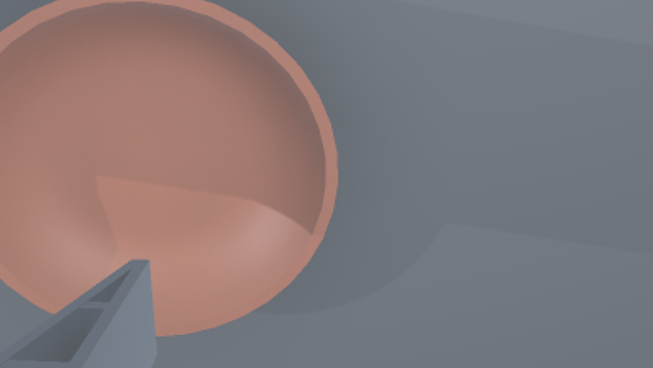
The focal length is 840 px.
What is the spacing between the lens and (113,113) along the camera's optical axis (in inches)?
8.39

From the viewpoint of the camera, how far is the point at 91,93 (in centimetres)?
21.0

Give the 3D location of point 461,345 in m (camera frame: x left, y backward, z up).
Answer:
(-0.043, -0.262, -0.051)

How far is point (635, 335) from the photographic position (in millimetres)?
267

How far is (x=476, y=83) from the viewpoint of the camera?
22.4 centimetres

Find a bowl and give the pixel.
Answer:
(141,154)

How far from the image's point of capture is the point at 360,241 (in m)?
0.241

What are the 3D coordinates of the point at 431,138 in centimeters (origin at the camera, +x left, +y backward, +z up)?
(-2.9, -22.9, 1.2)

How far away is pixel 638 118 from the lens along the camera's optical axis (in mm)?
233

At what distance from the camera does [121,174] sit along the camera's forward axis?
22.0 cm

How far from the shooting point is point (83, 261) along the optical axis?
22.5 centimetres
